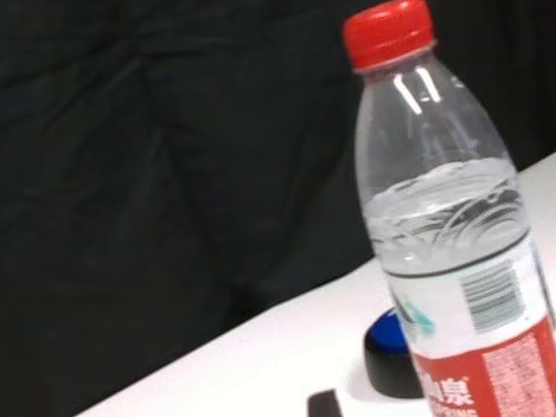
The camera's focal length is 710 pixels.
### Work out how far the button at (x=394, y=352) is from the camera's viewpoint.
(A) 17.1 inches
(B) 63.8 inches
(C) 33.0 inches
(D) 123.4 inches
(A) 17.1 inches

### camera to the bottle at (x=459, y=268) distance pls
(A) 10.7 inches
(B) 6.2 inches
(A) 10.7 inches

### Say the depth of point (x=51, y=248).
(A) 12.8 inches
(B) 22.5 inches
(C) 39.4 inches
(B) 22.5 inches

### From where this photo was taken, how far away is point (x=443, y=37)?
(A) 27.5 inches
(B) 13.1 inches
(A) 27.5 inches

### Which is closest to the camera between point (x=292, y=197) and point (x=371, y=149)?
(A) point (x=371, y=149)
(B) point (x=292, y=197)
(A) point (x=371, y=149)

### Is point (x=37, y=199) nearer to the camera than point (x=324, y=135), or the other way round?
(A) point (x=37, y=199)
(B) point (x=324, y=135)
(A) point (x=37, y=199)

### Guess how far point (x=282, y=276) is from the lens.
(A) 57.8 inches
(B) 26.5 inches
(B) 26.5 inches

